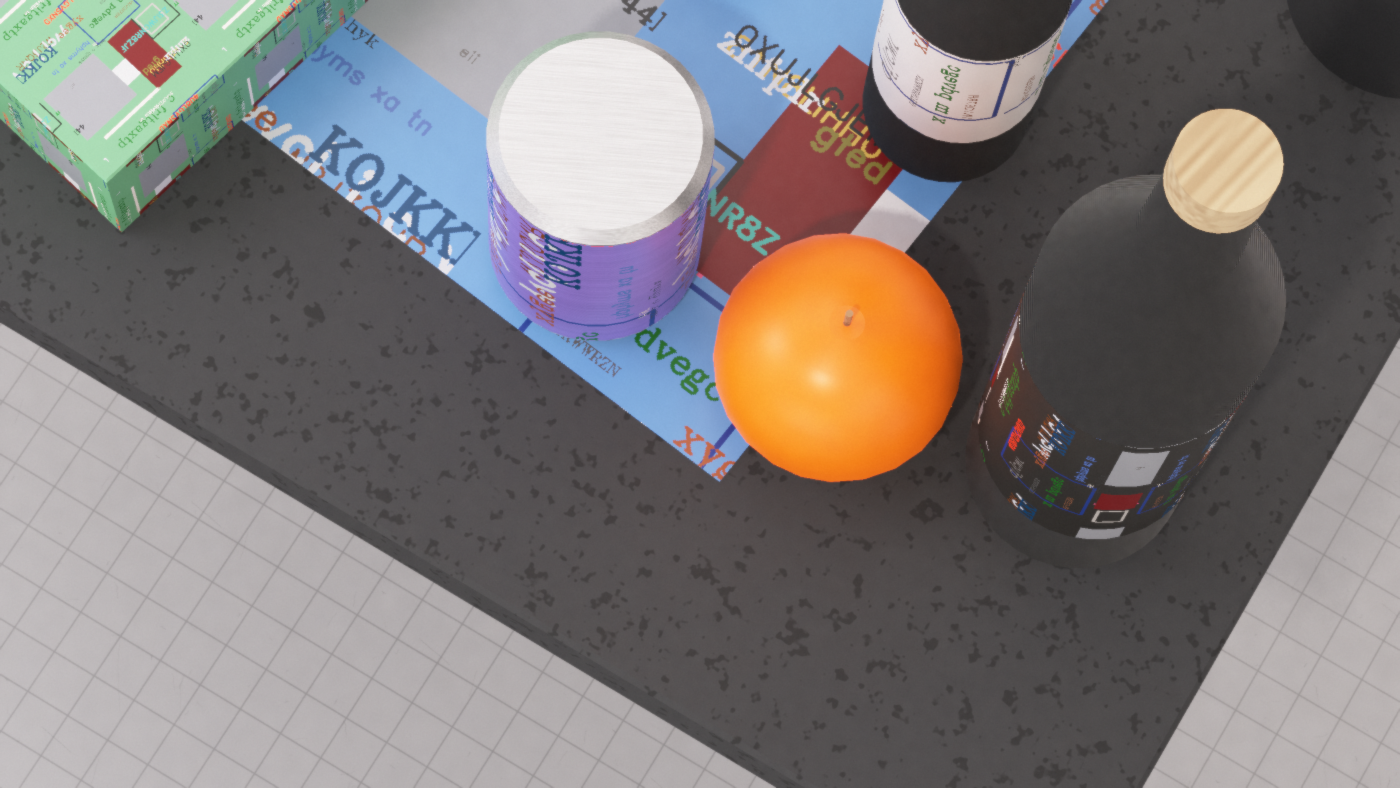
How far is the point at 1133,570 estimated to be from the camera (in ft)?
4.299

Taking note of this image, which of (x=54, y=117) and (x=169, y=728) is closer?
(x=54, y=117)

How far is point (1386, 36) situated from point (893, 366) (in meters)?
0.220

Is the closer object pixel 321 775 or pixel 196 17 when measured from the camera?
pixel 196 17

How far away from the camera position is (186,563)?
2175 mm

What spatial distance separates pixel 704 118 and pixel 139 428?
1021mm

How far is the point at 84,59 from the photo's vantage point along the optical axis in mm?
1291

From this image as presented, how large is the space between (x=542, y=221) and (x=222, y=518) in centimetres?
99.4

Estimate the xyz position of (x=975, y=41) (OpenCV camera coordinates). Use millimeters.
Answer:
(88, -113, 1223)

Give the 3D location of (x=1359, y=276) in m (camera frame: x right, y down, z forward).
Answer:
(0.233, -0.041, 1.345)

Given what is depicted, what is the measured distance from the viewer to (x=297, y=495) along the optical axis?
4.346ft

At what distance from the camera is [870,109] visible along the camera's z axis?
1.338m

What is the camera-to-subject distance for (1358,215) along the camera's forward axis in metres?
1.352

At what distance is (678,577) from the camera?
4.273 feet

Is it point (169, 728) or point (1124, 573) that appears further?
point (169, 728)

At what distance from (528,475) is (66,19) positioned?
0.221 m

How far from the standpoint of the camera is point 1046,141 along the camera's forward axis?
1.354 m
